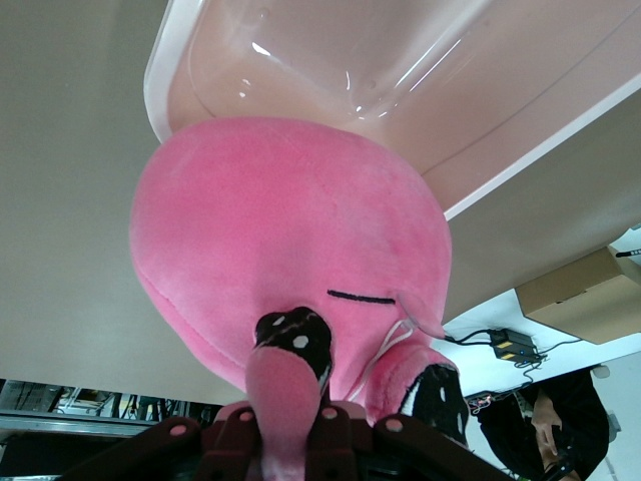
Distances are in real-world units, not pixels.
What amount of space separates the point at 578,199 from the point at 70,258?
2.371ft

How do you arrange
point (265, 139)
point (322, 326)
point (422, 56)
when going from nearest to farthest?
1. point (322, 326)
2. point (265, 139)
3. point (422, 56)

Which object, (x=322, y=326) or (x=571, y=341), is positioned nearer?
(x=322, y=326)

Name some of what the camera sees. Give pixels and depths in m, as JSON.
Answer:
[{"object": "toy", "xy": [290, 250], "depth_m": 0.185}]

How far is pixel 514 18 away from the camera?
0.29 meters

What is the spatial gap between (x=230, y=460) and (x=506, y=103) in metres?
0.29

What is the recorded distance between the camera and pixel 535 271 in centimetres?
66.3

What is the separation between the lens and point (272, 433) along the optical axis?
0.353 ft

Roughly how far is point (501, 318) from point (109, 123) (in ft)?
2.56

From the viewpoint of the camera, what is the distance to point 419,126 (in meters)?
0.34

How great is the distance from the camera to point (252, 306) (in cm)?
17.8

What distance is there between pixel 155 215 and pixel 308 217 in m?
0.08

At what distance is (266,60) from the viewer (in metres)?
0.31

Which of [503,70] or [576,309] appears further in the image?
[576,309]

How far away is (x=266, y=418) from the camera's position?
0.365ft

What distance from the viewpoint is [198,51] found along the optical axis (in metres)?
0.28

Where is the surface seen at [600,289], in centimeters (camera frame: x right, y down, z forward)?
(43.9, 7.4, 60.8)

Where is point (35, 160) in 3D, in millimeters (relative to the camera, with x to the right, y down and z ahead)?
(-315, -89, 421)
